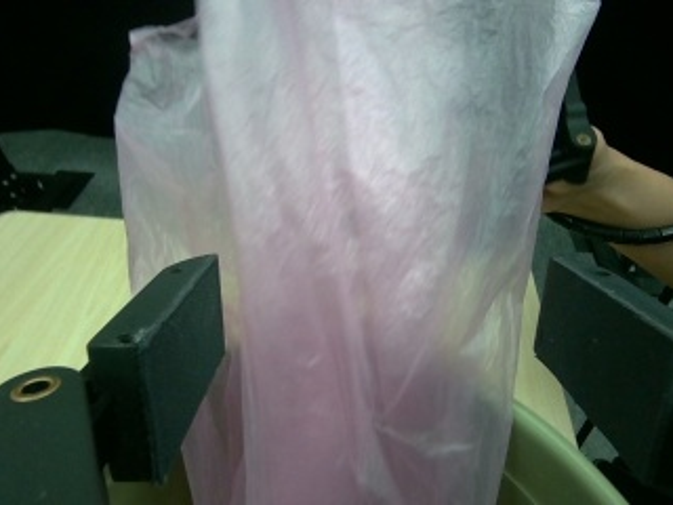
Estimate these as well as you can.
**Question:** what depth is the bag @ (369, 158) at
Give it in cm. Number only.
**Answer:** 11.7

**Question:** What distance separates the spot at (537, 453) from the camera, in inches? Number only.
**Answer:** 6.2

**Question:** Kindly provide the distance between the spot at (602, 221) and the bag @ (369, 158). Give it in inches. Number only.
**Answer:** 10.2

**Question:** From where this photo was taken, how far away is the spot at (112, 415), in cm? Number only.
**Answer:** 6.7

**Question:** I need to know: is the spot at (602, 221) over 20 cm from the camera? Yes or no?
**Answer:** yes

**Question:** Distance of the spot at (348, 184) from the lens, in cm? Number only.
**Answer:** 11.2

